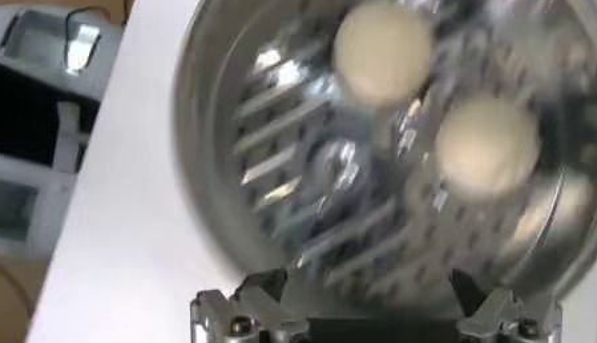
From where this photo was taken, how far away is the surface at (512, 95) in millimetres? No need to be exact. Say it as you would aloud. Three hundred thirty-six millimetres
Give me the range from the camera to the surface at (20, 73). (Unit: millimetres) No need to be exact. Say it as you would aloud. Nine hundred two millimetres
How far away from the viewer does the surface at (302, 229) sit in millimetres? No need to be exact. Say it as you would aloud. Three hundred thirty-two millimetres
Between the surface at (103, 290) and the surface at (387, 281), which is further from where the shot was taken? The surface at (103, 290)
